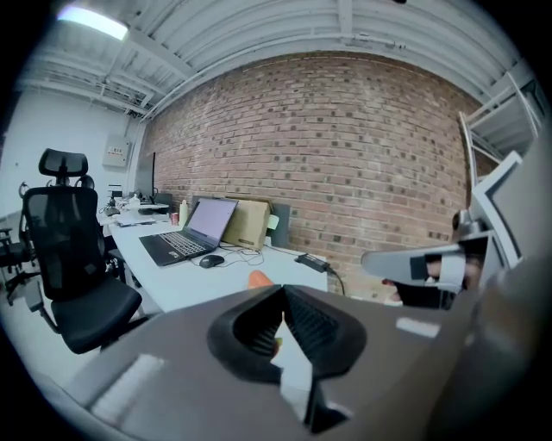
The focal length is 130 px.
lens-to-point at [307, 215] distance: 78.4 cm
camera proximity the point at [326, 236] vs the point at [235, 163]: the point at [326, 236]
nearest to cam (the point at [365, 167]|the point at [258, 171]): the point at [365, 167]
